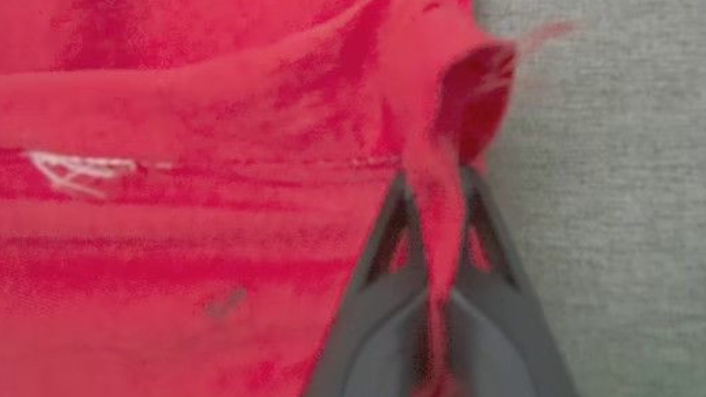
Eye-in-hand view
Judging by eye, the spot at pixel column 647, row 24 is 0.15 m from the camera.
From the viewpoint of this photo, the spot at pixel column 139, row 197 is 0.16 m away.
The distance between the lens and the spot at pixel column 524, row 143 is 0.15 m.
Relative to the camera, the spot at pixel column 247, row 254 sits at a depth of 0.15 m.
Of the two, the spot at pixel column 661, row 209 and the spot at pixel column 15, row 188, the one nearest the camera is the spot at pixel column 661, row 209.
The spot at pixel column 139, row 197 lies at a distance from the spot at pixel column 661, row 209 of about 0.11 m.
